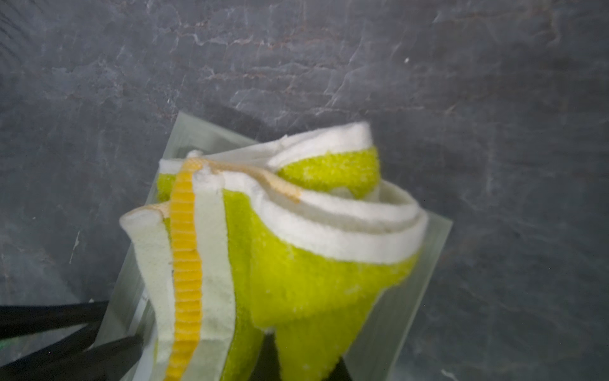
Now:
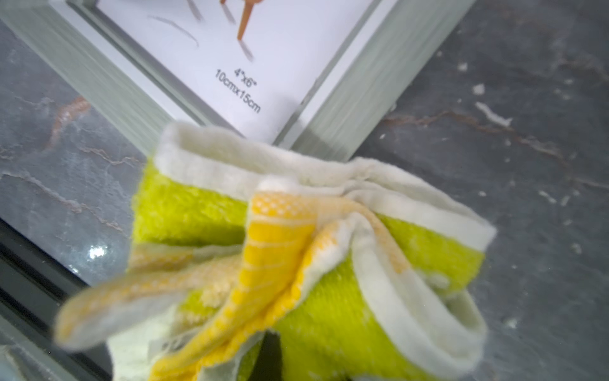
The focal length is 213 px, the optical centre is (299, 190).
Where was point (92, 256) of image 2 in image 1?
out of view
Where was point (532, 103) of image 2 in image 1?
out of view
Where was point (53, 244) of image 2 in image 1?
out of view
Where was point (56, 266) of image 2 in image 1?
out of view
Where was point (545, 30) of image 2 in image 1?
out of view
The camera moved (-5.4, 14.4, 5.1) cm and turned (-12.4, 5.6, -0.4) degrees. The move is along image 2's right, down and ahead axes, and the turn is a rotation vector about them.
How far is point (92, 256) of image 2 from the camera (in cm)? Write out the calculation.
Same point in image 1: out of view, so can't triangulate
Estimated depth ≈ 12.3 cm
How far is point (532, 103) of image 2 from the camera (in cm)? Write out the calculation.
Same point in image 1: out of view, so can't triangulate
Estimated depth ≈ 7.6 cm
